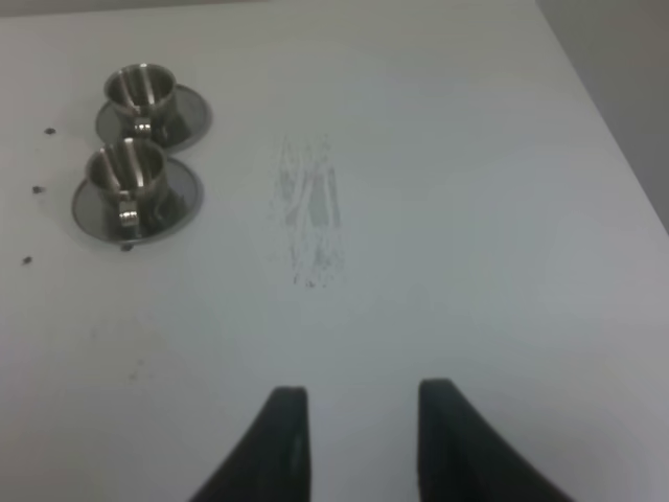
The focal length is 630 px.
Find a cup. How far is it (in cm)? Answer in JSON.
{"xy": [140, 91], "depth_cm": 53.8}
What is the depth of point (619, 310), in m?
0.43
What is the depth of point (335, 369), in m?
0.40
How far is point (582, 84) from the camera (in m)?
0.60
